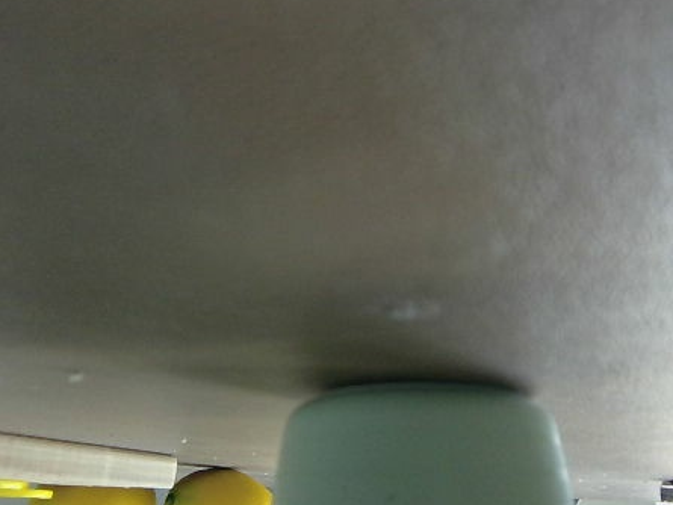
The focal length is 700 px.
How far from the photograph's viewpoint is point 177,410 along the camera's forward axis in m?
0.20

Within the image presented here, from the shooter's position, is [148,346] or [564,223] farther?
[148,346]

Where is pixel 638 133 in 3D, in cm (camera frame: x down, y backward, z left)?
(-0.8, -4.6, -2.0)

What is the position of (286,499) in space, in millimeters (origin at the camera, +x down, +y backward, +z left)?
(46, -130, 9)

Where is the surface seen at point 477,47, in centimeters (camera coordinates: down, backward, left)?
(-1.1, -3.9, -0.8)

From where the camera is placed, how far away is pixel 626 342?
9.9 cm

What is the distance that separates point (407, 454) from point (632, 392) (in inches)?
1.96

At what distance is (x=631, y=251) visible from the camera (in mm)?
66

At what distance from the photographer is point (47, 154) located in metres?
0.05

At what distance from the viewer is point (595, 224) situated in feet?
0.20

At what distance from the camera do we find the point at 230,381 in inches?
5.77

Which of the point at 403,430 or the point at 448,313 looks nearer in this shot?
the point at 448,313

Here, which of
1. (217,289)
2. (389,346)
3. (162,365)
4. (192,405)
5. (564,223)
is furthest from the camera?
(192,405)

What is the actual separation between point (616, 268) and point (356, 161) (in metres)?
0.03

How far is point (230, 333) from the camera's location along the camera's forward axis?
0.350 feet

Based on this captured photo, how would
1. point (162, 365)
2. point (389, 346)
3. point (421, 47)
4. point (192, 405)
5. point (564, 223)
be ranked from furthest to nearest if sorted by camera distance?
1. point (192, 405)
2. point (162, 365)
3. point (389, 346)
4. point (564, 223)
5. point (421, 47)

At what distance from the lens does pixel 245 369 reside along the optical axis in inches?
5.23

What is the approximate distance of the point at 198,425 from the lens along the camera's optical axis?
0.23 m

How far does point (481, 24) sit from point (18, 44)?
0.03m

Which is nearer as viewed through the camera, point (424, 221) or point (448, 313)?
point (424, 221)

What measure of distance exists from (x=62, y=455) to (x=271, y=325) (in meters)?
0.26

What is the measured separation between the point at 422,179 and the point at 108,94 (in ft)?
0.08
